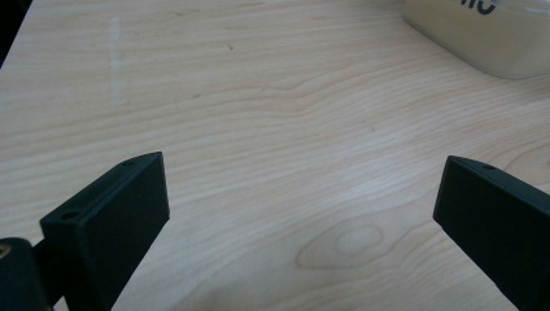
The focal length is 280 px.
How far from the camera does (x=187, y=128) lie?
7.08 inches

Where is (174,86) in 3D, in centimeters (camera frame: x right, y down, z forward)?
(-7.5, -5.2, 20.9)

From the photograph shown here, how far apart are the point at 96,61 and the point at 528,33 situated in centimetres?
33.7

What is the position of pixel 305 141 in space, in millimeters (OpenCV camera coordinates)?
(19, -9, 175)

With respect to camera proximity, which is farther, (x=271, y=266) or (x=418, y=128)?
(x=418, y=128)

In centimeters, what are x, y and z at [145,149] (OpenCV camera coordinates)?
(-7.7, -0.4, 16.8)

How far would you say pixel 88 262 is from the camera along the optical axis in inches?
2.23

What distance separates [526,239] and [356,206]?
0.273 ft

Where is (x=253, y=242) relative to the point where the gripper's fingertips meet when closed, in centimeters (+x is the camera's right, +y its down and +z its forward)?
(-2.0, 3.3, 1.8)

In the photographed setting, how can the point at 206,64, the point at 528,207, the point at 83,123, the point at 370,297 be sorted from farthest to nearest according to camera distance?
1. the point at 206,64
2. the point at 83,123
3. the point at 370,297
4. the point at 528,207

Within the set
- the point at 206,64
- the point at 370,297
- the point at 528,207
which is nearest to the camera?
the point at 528,207

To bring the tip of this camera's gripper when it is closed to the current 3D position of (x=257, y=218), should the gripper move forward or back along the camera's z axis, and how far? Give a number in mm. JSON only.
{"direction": "forward", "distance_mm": 26}

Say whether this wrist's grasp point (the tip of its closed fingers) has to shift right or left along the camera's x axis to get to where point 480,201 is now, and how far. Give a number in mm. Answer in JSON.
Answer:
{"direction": "right", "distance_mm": 46}

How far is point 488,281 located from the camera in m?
0.122

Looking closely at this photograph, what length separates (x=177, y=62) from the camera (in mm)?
230

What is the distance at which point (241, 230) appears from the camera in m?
0.135

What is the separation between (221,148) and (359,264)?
0.324ft

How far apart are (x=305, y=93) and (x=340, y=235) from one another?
110mm

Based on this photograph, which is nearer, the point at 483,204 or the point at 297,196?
the point at 483,204

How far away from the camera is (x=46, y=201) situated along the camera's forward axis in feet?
0.468

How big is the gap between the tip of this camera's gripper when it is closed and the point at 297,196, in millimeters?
38

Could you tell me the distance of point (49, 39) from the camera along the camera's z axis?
249 mm

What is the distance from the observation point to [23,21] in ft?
0.888

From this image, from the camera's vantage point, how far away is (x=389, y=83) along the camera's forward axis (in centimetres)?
21.9

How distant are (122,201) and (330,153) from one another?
124 millimetres

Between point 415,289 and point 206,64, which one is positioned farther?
point 206,64

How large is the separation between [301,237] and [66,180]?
129 millimetres
